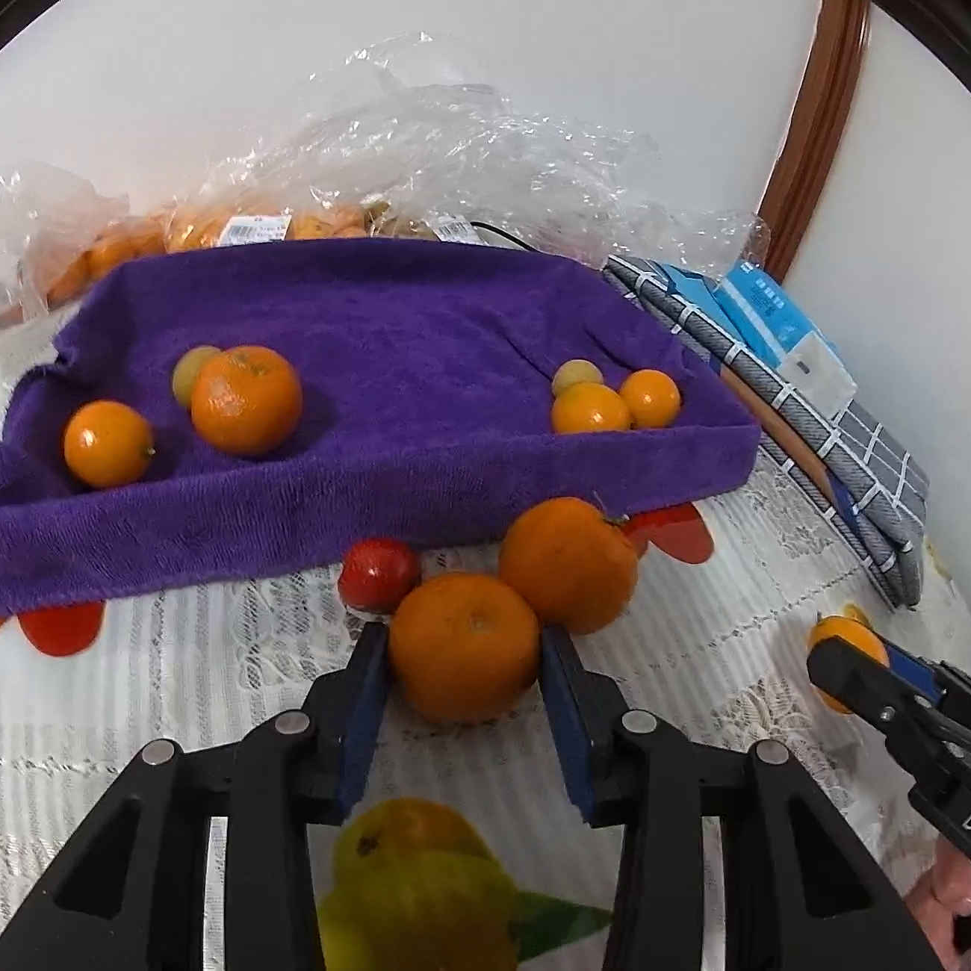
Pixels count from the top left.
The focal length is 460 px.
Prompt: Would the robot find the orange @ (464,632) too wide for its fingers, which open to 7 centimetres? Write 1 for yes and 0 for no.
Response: 0

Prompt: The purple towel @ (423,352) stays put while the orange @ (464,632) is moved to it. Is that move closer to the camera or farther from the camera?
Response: farther

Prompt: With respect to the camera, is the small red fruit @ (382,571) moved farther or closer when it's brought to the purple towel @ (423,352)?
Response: farther

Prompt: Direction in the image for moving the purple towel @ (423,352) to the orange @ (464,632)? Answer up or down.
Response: down

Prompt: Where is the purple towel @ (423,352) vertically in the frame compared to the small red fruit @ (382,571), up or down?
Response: up

